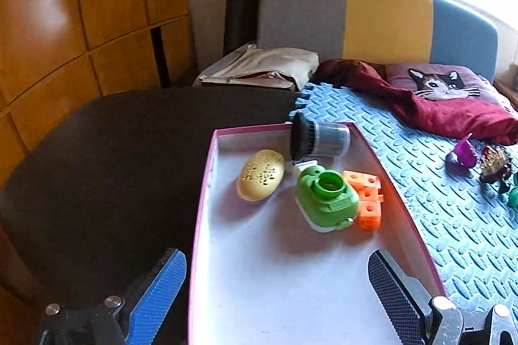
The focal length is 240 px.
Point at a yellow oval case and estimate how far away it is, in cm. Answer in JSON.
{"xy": [261, 175], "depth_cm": 24.1}
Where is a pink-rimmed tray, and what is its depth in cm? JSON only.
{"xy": [208, 183], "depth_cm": 24.2}
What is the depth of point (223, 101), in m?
0.468
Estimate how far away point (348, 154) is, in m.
0.301
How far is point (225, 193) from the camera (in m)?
0.259
